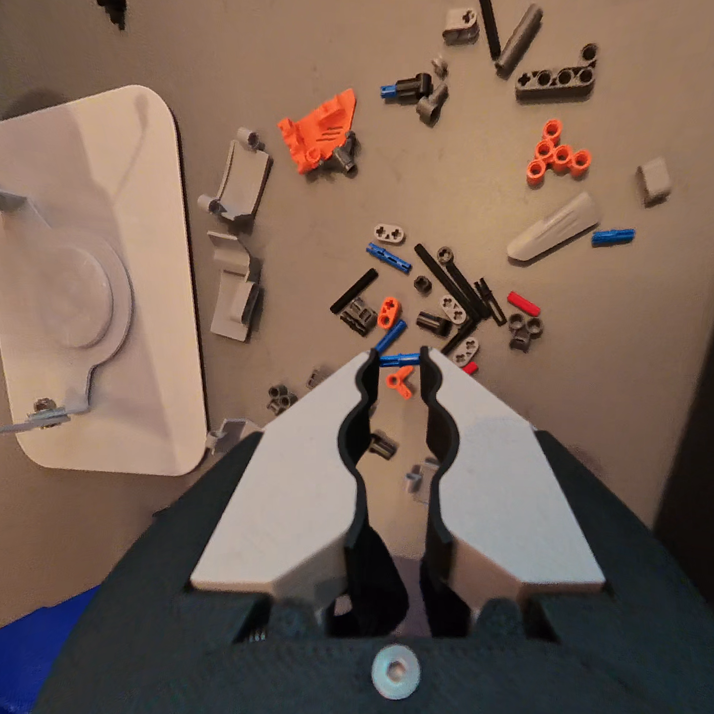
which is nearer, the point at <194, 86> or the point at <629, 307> The point at <629, 307>.
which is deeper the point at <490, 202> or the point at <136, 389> The point at <136, 389>.
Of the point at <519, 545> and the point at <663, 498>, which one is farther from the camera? The point at <663, 498>.
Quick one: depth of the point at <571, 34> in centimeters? About 17.2 cm.
